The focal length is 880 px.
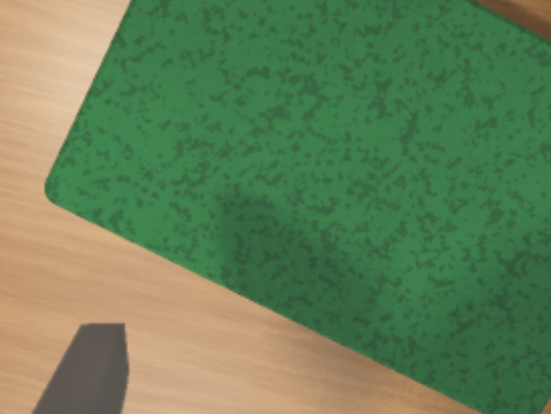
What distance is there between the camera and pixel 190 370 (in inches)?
8.28

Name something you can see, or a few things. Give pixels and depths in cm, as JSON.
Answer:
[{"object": "sponge", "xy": [368, 150], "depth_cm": 16.5}]

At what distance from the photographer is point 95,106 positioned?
0.538ft

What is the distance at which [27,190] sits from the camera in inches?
7.92

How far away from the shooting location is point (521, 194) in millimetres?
167

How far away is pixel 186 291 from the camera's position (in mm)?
206
